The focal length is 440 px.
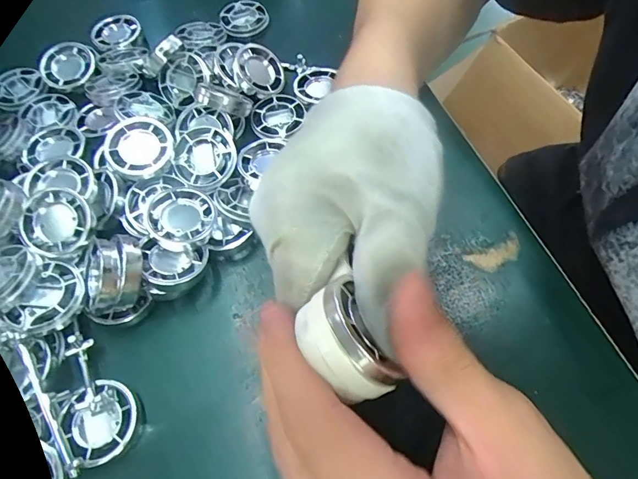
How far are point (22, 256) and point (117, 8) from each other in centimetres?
38.2

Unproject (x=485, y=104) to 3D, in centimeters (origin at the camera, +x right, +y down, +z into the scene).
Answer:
(24.1, -19.5, 63.0)

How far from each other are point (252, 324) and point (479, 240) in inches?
5.65

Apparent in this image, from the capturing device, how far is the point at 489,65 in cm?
60.1

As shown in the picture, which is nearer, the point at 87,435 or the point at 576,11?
the point at 87,435

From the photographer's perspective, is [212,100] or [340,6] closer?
[212,100]

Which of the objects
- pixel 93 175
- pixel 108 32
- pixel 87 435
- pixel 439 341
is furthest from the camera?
pixel 108 32

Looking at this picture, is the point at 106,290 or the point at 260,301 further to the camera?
the point at 260,301

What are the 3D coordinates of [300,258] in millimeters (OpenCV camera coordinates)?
(-7, 7, 154)

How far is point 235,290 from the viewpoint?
25.3cm

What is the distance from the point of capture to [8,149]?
11.02 inches

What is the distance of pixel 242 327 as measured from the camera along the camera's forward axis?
0.243m

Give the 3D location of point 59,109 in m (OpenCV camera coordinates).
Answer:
(-0.188, -0.094, 0.317)

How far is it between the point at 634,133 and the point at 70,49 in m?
0.373

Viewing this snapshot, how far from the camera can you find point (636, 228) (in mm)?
219

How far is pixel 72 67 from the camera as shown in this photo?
327 mm

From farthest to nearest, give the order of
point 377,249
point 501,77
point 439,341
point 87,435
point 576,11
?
point 501,77, point 576,11, point 87,435, point 377,249, point 439,341

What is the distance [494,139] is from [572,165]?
30.5cm

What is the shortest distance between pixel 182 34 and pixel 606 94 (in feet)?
0.994

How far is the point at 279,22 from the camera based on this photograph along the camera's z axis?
1.895 ft

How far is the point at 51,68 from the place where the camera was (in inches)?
12.69

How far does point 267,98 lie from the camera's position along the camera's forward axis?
1.017 ft

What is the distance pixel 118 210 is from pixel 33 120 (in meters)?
0.116
